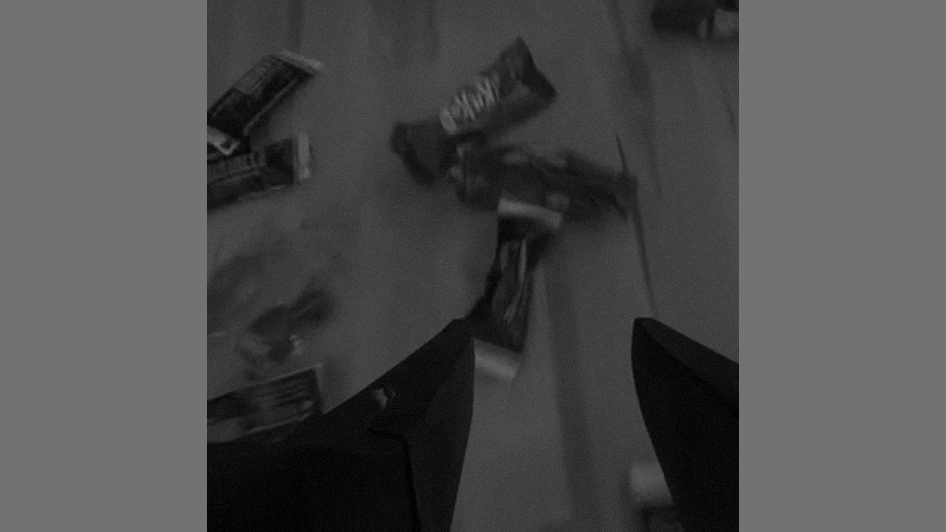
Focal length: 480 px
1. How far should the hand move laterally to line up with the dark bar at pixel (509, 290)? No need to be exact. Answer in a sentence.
The left/right displacement of the dark bar at pixel (509, 290) relative to the tool tip is 14 millimeters to the left.
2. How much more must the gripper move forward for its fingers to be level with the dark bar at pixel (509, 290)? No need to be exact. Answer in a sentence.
The approach-axis offset between the TCP and the dark bar at pixel (509, 290) is 91 millimeters.
